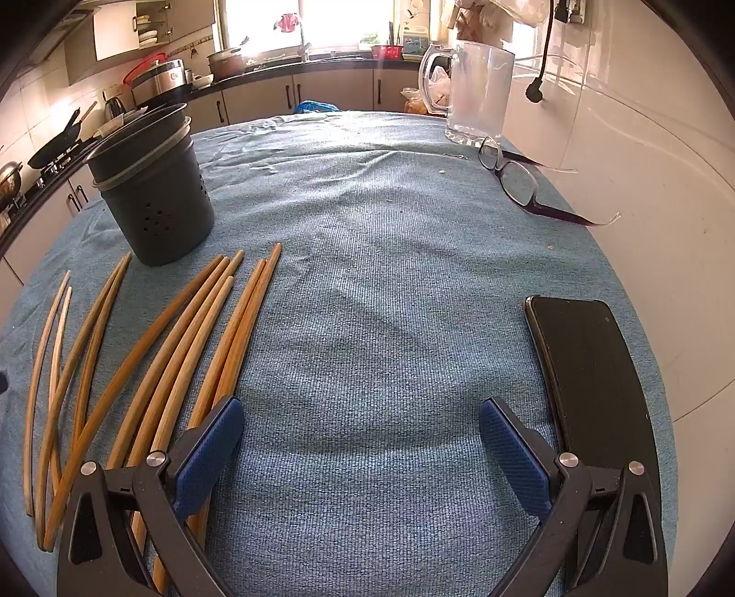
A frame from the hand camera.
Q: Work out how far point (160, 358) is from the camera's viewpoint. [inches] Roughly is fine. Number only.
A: 5
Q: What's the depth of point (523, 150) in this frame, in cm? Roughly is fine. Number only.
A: 48
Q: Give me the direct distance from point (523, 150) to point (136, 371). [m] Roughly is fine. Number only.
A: 0.73
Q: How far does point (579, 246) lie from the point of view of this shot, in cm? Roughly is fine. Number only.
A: 18
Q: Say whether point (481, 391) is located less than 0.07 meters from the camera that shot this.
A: Nope.
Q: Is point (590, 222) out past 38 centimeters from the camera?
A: Nope.
